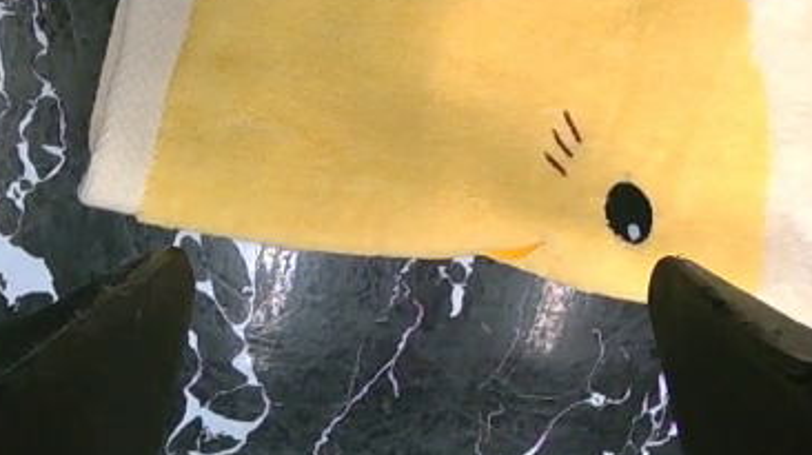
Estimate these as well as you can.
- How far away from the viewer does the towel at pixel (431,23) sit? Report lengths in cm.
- 21.9 cm
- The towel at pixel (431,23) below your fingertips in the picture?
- no
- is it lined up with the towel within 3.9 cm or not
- yes
